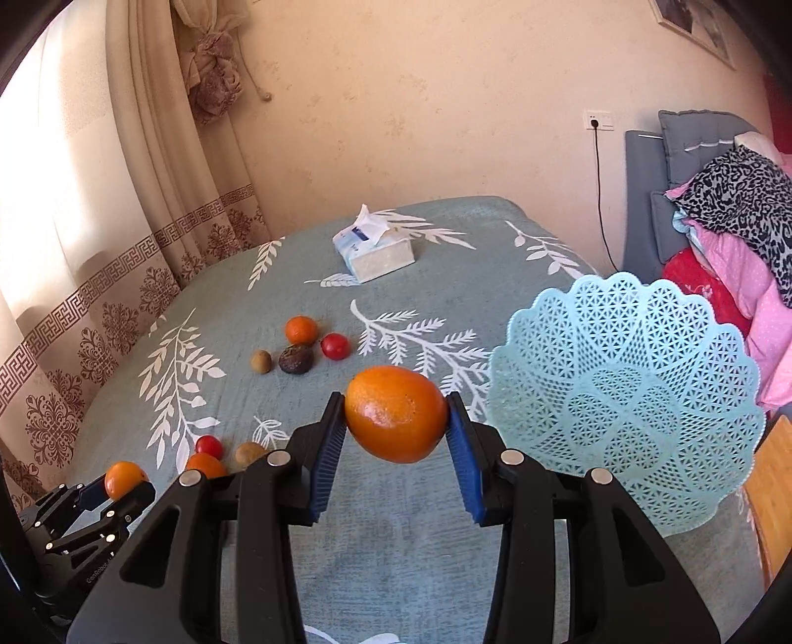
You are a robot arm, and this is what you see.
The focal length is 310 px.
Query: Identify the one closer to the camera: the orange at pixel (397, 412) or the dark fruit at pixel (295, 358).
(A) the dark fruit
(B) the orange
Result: (B) the orange
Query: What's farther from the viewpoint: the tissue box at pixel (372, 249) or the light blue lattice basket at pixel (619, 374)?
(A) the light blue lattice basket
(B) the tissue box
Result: (B) the tissue box
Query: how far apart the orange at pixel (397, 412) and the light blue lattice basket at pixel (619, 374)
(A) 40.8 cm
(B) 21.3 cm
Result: (B) 21.3 cm
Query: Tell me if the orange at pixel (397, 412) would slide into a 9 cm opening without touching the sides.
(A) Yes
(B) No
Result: (A) Yes
